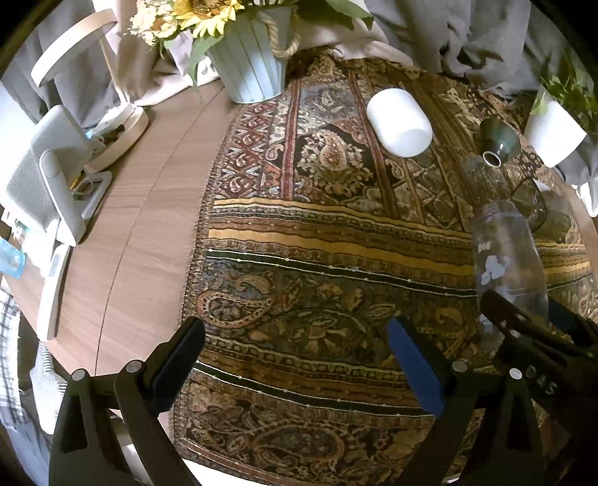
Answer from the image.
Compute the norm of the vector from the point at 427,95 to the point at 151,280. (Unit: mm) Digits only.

530

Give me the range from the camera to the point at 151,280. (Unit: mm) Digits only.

200

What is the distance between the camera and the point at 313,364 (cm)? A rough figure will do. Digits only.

16

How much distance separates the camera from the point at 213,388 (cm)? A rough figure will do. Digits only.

15

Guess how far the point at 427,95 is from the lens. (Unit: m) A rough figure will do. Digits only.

0.31

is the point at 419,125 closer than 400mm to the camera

yes

